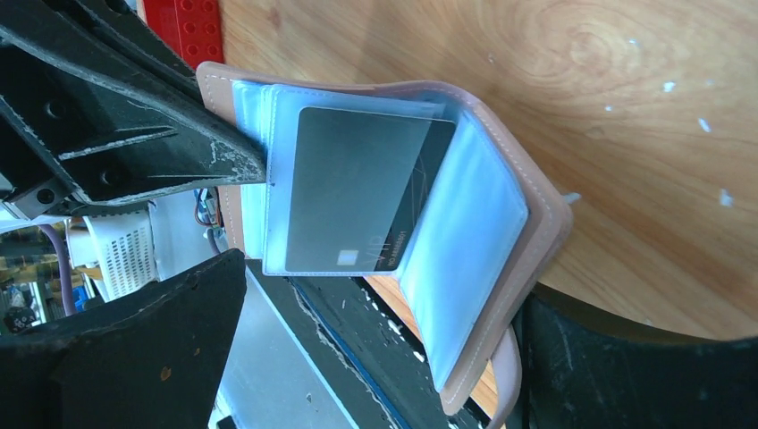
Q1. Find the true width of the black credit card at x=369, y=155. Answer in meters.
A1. 0.052 meters.

